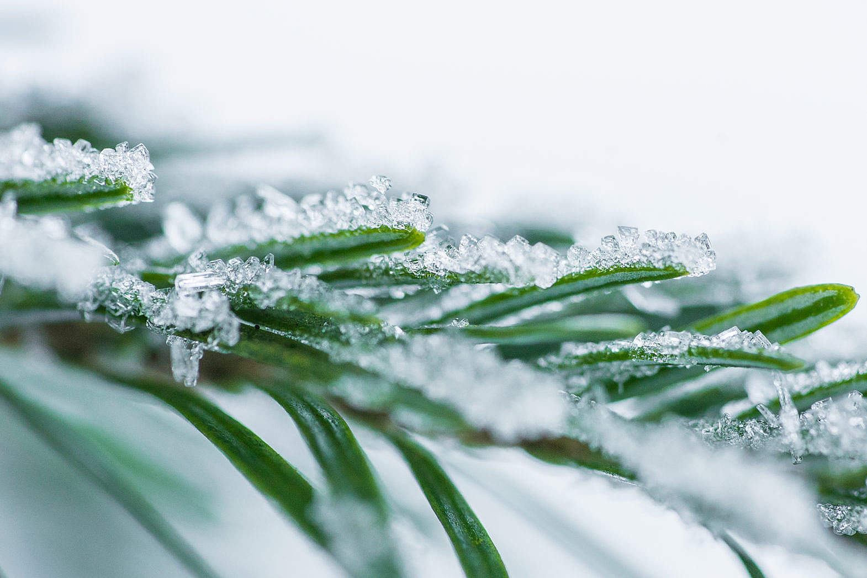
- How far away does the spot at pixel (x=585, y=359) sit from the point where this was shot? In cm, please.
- 3.6 centimetres
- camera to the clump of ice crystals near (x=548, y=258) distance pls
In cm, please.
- 3.4 centimetres
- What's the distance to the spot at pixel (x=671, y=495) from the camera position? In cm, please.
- 3.5 centimetres
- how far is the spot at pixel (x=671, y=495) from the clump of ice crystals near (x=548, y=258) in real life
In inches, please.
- 0.5 inches
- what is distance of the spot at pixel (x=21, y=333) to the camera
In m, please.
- 0.040 metres
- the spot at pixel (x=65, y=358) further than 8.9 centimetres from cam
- no
